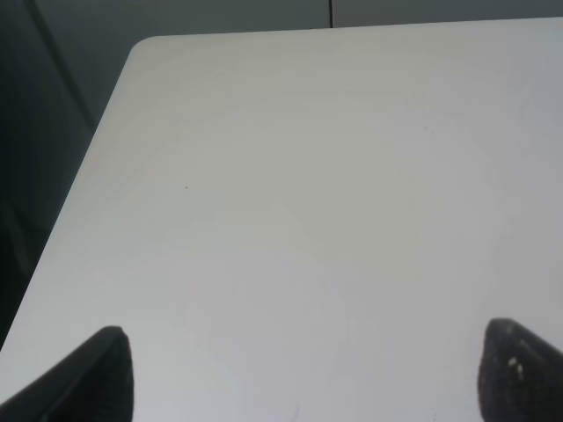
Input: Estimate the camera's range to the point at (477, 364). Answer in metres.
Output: 0.345 m
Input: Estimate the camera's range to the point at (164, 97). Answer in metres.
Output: 0.581 m
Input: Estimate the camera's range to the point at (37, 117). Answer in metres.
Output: 1.053 m
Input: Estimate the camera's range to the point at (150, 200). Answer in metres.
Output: 0.475 m
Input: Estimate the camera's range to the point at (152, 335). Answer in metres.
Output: 0.383 m
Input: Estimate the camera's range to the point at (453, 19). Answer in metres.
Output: 0.784 m
